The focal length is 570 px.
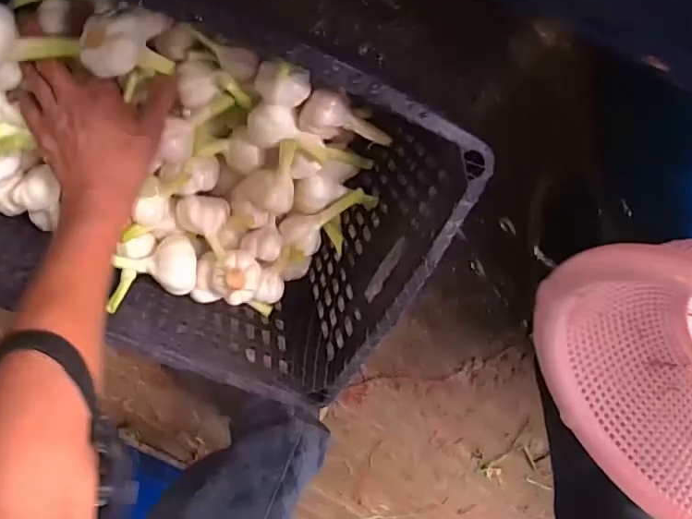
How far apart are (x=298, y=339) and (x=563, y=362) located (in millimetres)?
307

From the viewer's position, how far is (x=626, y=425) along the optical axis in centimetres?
33.4

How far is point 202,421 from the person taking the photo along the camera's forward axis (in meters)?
0.814

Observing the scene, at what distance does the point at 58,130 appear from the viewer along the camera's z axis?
0.388 metres

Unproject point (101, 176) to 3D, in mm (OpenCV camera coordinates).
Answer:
(-170, -62, 374)

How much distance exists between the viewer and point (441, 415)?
35.25 inches

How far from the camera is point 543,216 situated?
28.45 inches

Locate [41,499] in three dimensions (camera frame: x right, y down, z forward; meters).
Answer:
(-0.141, 0.112, 0.223)

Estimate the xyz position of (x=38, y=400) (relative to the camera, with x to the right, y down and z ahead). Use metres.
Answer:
(-0.151, 0.068, 0.246)

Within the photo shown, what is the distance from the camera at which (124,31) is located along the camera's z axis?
0.358 metres

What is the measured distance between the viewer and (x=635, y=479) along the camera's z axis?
324mm

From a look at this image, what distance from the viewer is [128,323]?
47.6cm

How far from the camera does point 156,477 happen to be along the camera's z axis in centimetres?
75.0
